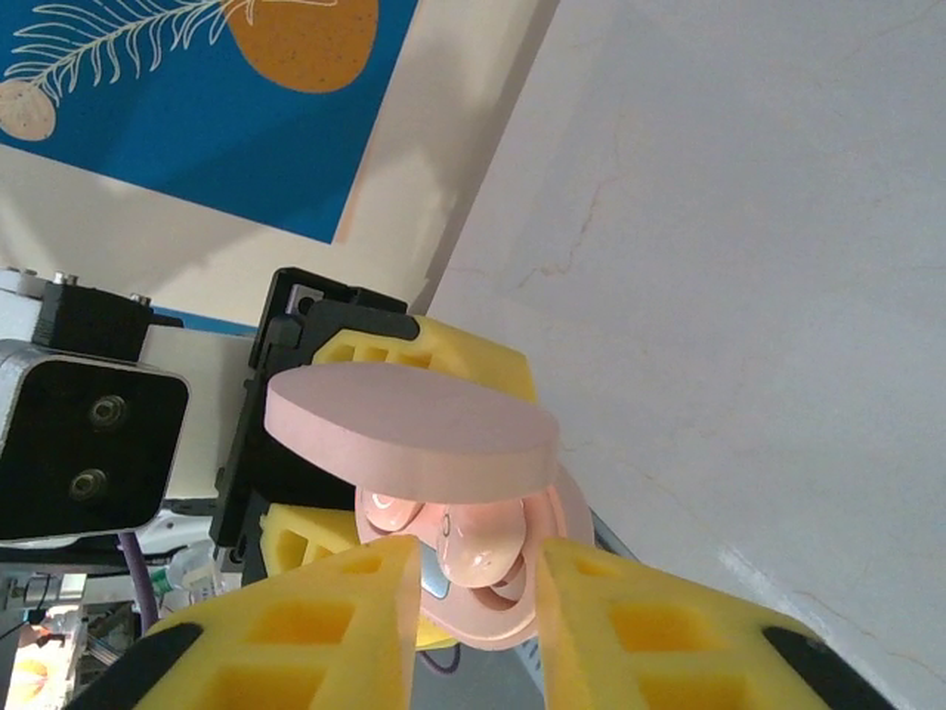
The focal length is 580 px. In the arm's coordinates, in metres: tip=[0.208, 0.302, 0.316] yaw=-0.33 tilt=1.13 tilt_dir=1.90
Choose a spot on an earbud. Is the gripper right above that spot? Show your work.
Earbud: pixel (481, 539)
Going straight down, the gripper lands at: (496, 562)
Error right in the picture ≈ -0.003 m
Error up in the picture ≈ 0.003 m
Picture right, in the arm's axes = (cos(yaw), sin(yaw)) = (cos(-0.33), sin(-0.33)) = (0.946, -0.324)
Picture up, in the arm's axes = (-sin(yaw), cos(yaw)) = (0.324, 0.946)
Move = error right · picture right + error up · picture up = -0.003 · (0.946, -0.324) + 0.003 · (0.324, 0.946) = (-0.002, 0.004) m
Goal = tip + move = (0.208, 0.302) + (-0.002, 0.004) = (0.206, 0.306) m
Distance to move = √((-0.002)² + 0.004²) = 0.004 m
Lined up (within 0.02 m)? 0.004 < 0.02, so yes
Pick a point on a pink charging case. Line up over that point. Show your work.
Pink charging case: pixel (435, 440)
Going straight down, the gripper lands at: (496, 562)
Error right in the picture ≈ 0.008 m (as if seen from straight overhead; perspective puts the point's pixel left of the landing spot)
Error up in the picture ≈ 0.017 m
Picture right, in the arm's axes = (cos(yaw), sin(yaw)) = (cos(-0.33), sin(-0.33)) = (0.946, -0.324)
Picture up, in the arm's axes = (-sin(yaw), cos(yaw)) = (0.324, 0.946)
Move = error right · picture right + error up · picture up = 0.008 · (0.946, -0.324) + 0.017 · (0.324, 0.946) = (0.013, 0.013) m
Goal = tip + move = (0.208, 0.302) + (0.013, 0.013) = (0.221, 0.315) m
Distance to move = √(0.013² + 0.013²) = 0.018 m
Already lined up (within 0.02 m)? 0.018 < 0.02, so yes
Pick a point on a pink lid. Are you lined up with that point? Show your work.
Pink lid: pixel (399, 429)
Going straight down, the gripper lands at: (496, 562)
Error right in the picture ≈ 0.004 m
Error up in the picture ≈ 0.018 m
Picture right, in the arm's axes = (cos(yaw), sin(yaw)) = (cos(-0.33), sin(-0.33)) = (0.946, -0.324)
Picture up, in the arm's axes = (-sin(yaw), cos(yaw)) = (0.324, 0.946)
Move = error right · picture right + error up · picture up = 0.004 · (0.946, -0.324) + 0.018 · (0.324, 0.946) = (0.010, 0.016) m
Goal = tip + move = (0.208, 0.302) + (0.010, 0.016) = (0.218, 0.318) m
Distance to move = √(0.010² + 0.016²) = 0.019 m
Lined up (within 0.02 m)? 0.019 < 0.02, so yes
